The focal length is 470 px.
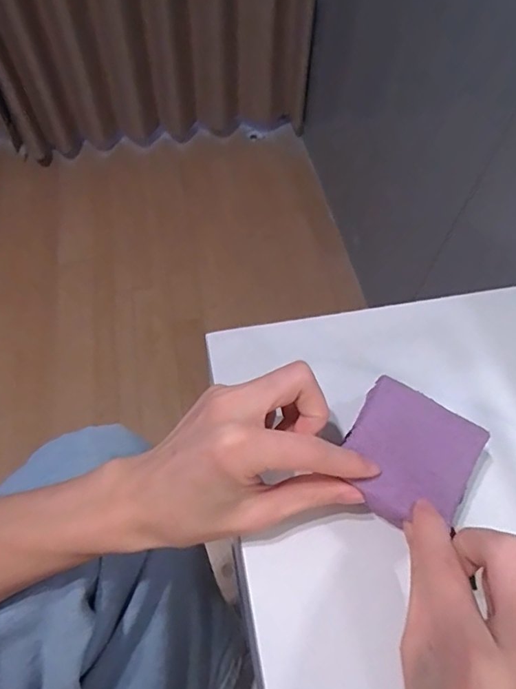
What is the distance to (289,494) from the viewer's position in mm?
250

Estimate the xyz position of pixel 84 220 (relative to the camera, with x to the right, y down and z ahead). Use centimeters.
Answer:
(-55.4, -39.6, 147.8)

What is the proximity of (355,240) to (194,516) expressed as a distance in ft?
4.173

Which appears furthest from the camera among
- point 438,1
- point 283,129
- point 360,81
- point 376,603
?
point 283,129

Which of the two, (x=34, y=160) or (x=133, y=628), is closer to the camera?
(x=133, y=628)

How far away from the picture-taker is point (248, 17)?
4.311ft

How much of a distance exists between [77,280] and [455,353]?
4.373ft

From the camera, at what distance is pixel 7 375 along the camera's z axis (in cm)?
150.4

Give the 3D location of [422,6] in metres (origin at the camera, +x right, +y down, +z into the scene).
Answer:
(0.463, -0.953, 1.310)

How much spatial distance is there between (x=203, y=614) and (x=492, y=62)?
1.506m

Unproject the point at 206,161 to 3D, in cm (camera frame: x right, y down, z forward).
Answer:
(-17.5, -62.4, 158.5)

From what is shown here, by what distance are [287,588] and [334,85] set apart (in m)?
1.570

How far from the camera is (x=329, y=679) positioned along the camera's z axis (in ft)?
0.760

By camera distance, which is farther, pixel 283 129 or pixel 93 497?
pixel 283 129

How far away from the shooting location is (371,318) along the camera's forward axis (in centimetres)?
34.2

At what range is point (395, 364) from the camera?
32.4cm

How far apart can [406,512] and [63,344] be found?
1.432 metres

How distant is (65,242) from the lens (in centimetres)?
145.3

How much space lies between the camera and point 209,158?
5.225ft

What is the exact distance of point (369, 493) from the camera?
9.93 inches

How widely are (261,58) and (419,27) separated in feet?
1.521

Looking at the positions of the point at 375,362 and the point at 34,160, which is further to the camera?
the point at 34,160

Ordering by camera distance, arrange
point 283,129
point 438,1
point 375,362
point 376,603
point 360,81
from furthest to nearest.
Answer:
point 283,129 → point 360,81 → point 438,1 → point 375,362 → point 376,603
